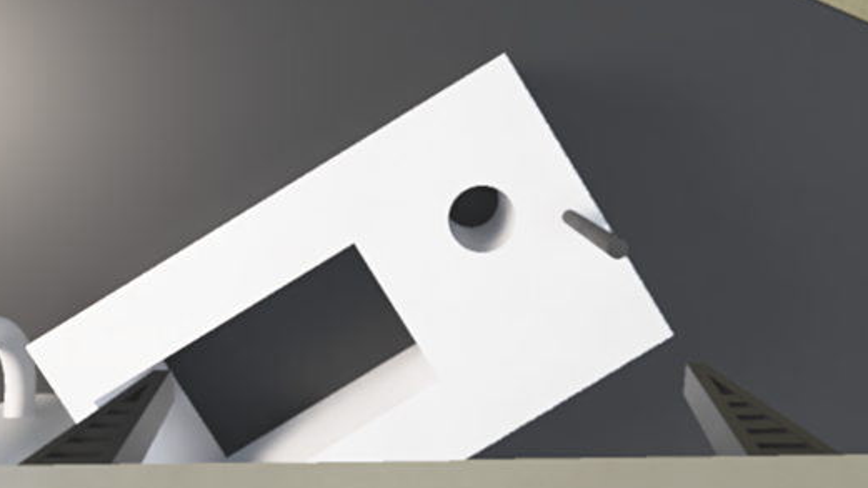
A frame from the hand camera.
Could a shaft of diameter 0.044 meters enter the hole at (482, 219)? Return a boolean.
false

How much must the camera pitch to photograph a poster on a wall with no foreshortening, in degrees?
81

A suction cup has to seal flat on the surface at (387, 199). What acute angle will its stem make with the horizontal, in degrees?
90

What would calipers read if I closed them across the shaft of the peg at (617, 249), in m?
0.005

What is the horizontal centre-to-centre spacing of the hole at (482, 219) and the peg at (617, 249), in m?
0.027

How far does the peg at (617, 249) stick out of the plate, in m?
0.064

